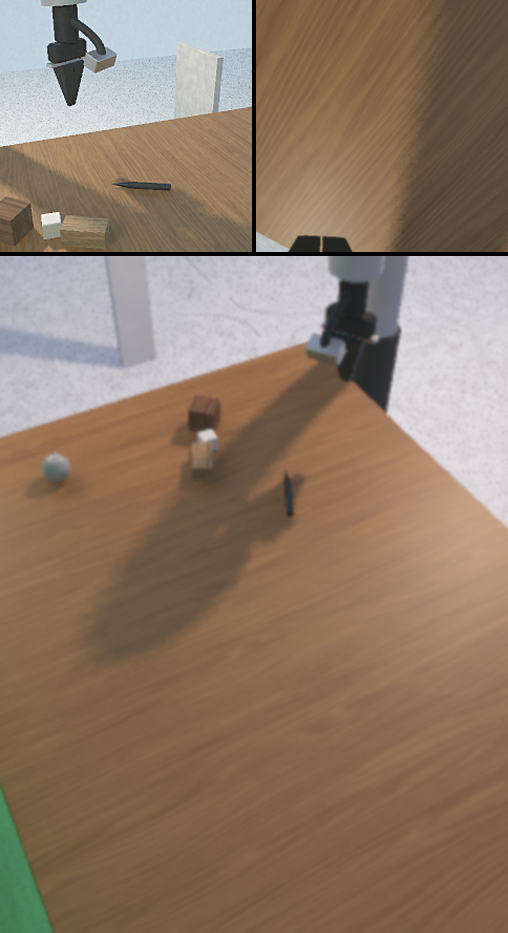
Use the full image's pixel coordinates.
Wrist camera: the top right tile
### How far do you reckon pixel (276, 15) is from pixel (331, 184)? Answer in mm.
As the crow flies, pixel (276, 15) to pixel (331, 184) is 118 millimeters.

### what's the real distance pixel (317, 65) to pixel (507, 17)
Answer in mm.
The distance of pixel (317, 65) from pixel (507, 17) is about 112 millimeters.

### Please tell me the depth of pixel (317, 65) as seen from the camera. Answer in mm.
Pixel (317, 65) has a depth from the camera of 190 millimeters.

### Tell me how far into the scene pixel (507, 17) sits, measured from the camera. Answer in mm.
Pixel (507, 17) lies at roughly 197 millimeters from the camera.

